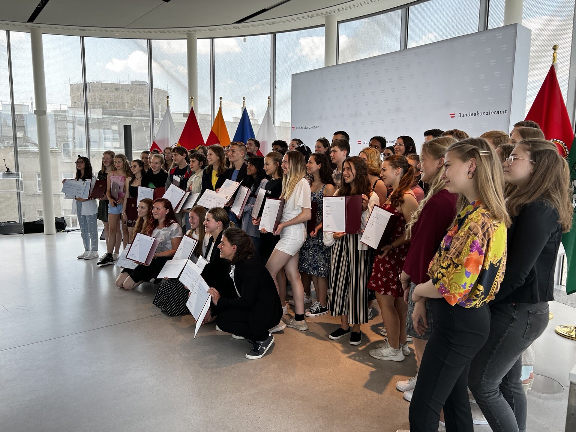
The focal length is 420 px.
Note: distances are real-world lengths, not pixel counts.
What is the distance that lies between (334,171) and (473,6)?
13.3ft

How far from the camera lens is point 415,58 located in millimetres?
5863

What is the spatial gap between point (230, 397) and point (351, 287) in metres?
1.32

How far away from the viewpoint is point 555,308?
4.61m

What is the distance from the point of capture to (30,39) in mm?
9039

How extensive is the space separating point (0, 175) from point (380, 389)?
956 cm

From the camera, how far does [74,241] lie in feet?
26.9

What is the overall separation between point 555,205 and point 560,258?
4.29 metres

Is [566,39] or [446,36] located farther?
[446,36]

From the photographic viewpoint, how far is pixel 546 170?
188cm

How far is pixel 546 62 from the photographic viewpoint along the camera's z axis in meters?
5.67

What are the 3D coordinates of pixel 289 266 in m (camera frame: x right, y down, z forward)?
(0.01, 0.47, 3.97)

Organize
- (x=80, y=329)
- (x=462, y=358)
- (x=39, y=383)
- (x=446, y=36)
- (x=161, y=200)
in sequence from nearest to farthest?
(x=462, y=358) < (x=39, y=383) < (x=80, y=329) < (x=161, y=200) < (x=446, y=36)

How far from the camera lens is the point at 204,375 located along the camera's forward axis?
310 cm

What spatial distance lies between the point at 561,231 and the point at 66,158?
1017 cm

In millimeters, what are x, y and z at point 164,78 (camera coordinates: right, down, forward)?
(-2958, -3299, 10078)

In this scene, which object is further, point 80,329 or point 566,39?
point 566,39

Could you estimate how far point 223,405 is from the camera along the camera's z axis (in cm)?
272

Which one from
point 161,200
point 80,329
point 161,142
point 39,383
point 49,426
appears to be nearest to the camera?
point 49,426

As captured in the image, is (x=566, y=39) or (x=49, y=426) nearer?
(x=49, y=426)

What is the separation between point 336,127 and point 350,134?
35 cm

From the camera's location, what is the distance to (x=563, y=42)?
5.55 meters

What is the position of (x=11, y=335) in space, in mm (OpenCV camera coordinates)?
(-2532, 1092, 3859)
